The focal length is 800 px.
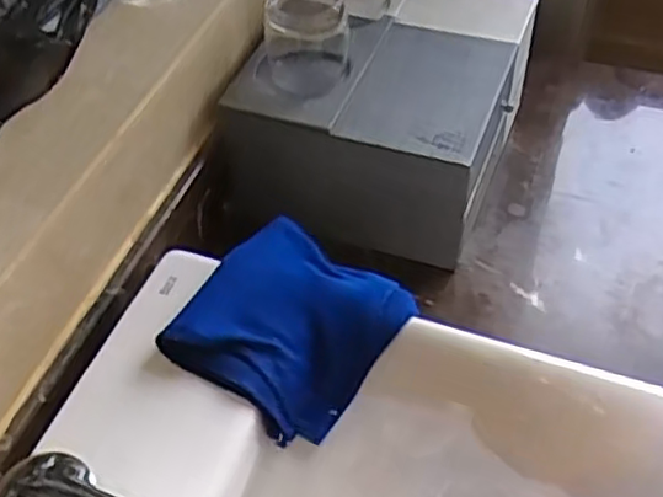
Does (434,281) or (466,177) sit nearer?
(466,177)

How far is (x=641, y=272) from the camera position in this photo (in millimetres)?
728

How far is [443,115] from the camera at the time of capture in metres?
0.683

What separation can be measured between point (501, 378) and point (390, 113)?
0.868 feet

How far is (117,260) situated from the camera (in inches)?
24.49

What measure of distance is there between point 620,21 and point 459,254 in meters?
0.669

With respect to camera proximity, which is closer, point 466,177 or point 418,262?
point 466,177

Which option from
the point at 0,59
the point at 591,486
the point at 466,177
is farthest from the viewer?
the point at 466,177

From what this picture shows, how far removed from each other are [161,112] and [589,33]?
814 mm

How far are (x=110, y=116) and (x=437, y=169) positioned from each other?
0.866ft

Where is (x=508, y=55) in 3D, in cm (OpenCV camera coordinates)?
(16.2, -17.6, 74.0)

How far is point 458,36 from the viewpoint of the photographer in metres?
0.758

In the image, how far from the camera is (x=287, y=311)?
1.789 feet

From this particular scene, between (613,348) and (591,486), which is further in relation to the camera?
(613,348)

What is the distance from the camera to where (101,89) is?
22.73 inches

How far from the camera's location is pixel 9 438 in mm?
532

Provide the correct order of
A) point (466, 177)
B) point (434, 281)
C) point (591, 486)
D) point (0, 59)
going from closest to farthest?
point (0, 59), point (591, 486), point (466, 177), point (434, 281)

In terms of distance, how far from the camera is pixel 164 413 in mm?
525

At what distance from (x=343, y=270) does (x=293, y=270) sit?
0.123 ft

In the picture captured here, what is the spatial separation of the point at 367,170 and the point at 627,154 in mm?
308

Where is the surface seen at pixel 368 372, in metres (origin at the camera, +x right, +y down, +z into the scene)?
(0.025, 0.083, 0.536)

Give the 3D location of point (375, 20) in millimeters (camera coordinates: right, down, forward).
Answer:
(43, -222, 780)

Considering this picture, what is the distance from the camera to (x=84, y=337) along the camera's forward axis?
0.593m
